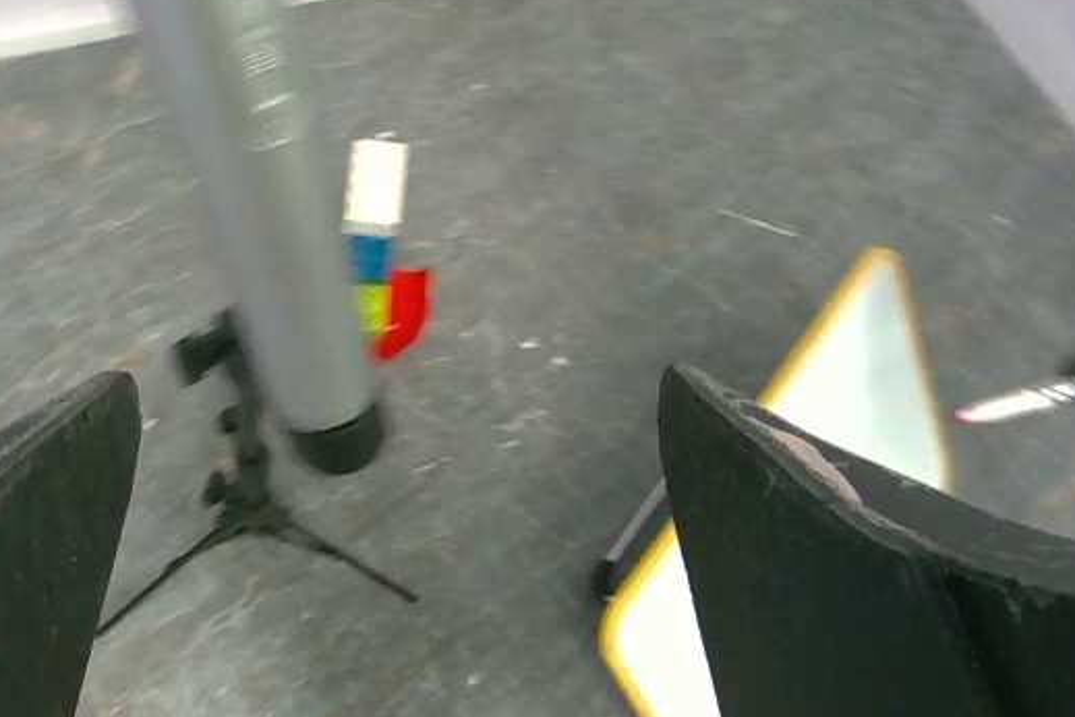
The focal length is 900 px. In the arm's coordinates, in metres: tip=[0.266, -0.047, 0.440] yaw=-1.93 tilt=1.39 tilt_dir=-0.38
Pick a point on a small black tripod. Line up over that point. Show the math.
Small black tripod: pixel (247, 508)
Spot straight below the gripper: (310, 661)
Gap right in the picture: about -0.040 m
Gap up in the picture: about 0.069 m
Picture right, in the arm's axes = (cos(yaw), sin(yaw)) = (cos(-1.93), sin(-1.93)) = (-0.352, -0.936)
Picture up, in the arm's axes = (-sin(yaw), cos(yaw)) = (0.936, -0.352)
Move = gap right * picture right + gap up * picture up = -0.040 * (-0.352, -0.936) + 0.069 * (0.936, -0.352) = (0.079, 0.013) m
Target = tip + move = (0.266, -0.047) + (0.079, 0.013) = (0.345, -0.034) m
Length of the move = sqrt(0.079^2 + 0.013^2) = 0.080 m
Lined up before the move (within 0.02 m)? 0.080 >= 0.02, so no
